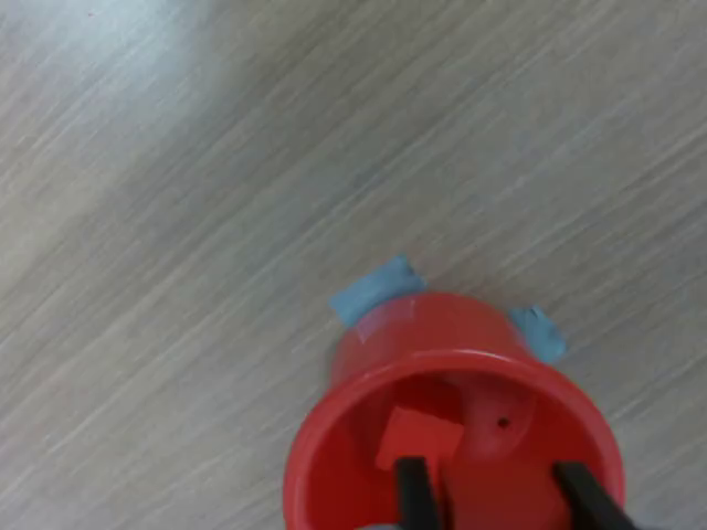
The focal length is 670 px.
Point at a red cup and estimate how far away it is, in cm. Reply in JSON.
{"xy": [438, 381], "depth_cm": 25.5}
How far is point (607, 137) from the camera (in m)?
0.23
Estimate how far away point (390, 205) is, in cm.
24.2
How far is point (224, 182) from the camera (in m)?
0.24
